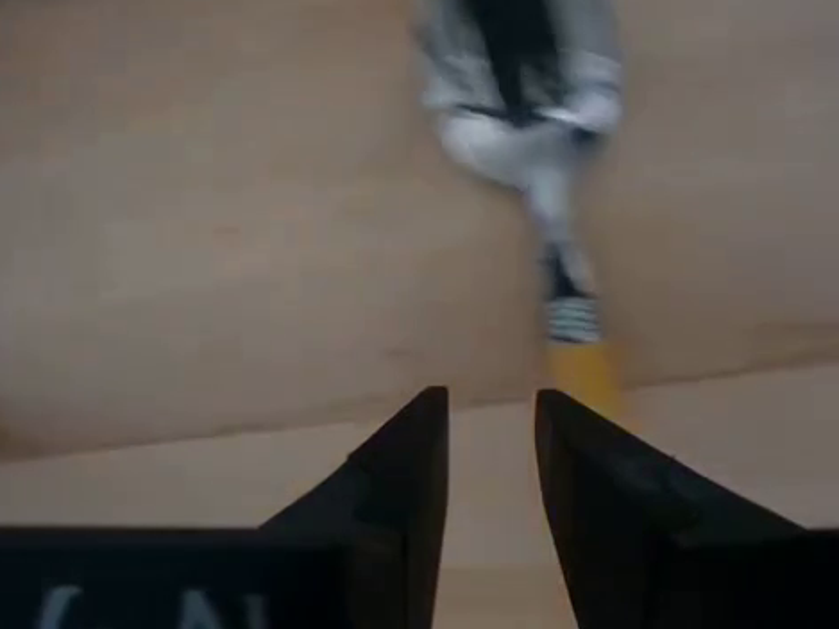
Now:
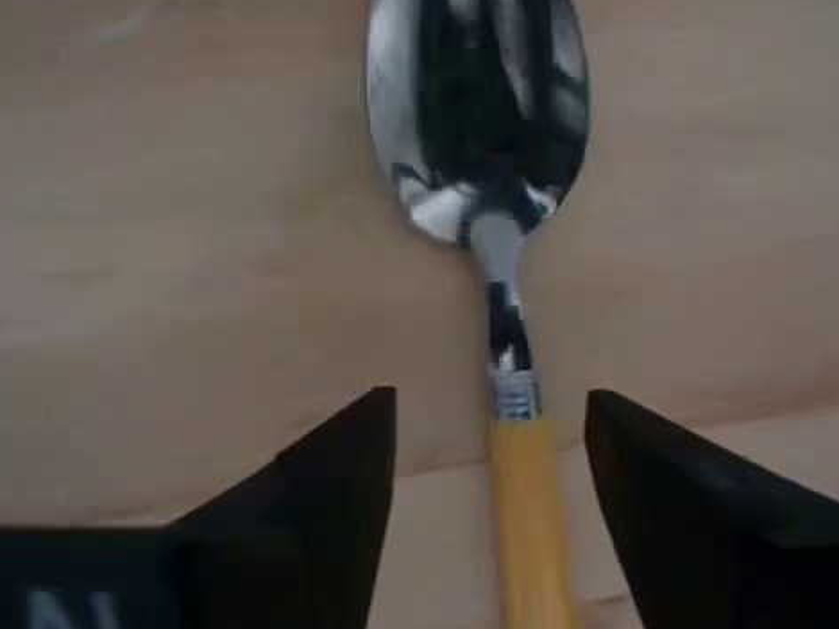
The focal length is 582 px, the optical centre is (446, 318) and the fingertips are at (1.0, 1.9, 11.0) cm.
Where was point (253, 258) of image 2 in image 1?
[350, 207]
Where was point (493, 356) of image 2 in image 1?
[547, 287]
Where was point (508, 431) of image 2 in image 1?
[566, 354]
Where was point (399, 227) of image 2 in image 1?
[465, 173]
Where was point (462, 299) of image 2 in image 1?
[519, 235]
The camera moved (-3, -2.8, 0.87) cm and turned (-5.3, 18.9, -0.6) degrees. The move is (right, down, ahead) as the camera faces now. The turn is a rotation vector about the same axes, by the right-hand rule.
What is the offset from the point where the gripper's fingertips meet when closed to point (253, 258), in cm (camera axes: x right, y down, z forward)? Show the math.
Match in image 1: (350, 207)
Lens distortion: small
Corrected for the turn = (350, 207) rotated by (5.3, -18.9, 0.6) degrees = (129, 130)
Parallax in y = 130 - 258 = -128 px
Pixels from centre = 130 - 318 = -188 px
Depth = (focal length × move down - pixels from centre × move ahead) / parallax = (582 × (-2.8) - (-188) × 0.87) / (-128) = (-1629.6 - (-163.56)) / (-128) = -1466.04 / (-128) = 11.5 cm
Right of the camera = (x - centre x) × depth / focal length = (253 - 446) × 11.5 / 582 = -3.8 cm
Down from the camera = (y - centre y) × depth / focal length = (258 - 318) × 11.5 / 582 = -1.2 cm
From the fingertips = (right, down, depth) - fingertips = (-3.8, -1.2, 11.5) - (1.0, 1.9, 11.0) = (-4.8, -3.1, 0.5) cm
Is that point where the fingertips would close? no
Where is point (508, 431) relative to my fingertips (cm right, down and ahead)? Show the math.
Match in image 1: (566, 354)
Lens distortion: small
Corrected for the turn = (566, 354) rotated by (5.3, -18.9, 0.6) degrees = (372, 300)
Parallax in x = 372 - 508 = -136 px
Pixels from centre = 372 - 446 = -74 px
Depth = (focal length × move right - pixels from centre × move ahead) / parallax = (582 × (-3) - (-74) × 0.87) / (-136) = (-1746 - (-64.38)) / (-136) = -1681.62 / (-136) = 12.4 cm
Right of the camera = (x - centre x) × depth / focal length = (508 - 446) × 12.4 / 582 = 1.3 cm
Down from the camera = (y - centre y) × depth / focal length = (431 - 318) × 12.4 / 582 = 2.4 cm
From the fingertips = (right, down, depth) - fingertips = (1.3, 2.4, 12.4) - (1.0, 1.9, 11.0) = (0.3, 0.5, 1.4) cm
Is that point where the fingertips would close? maybe
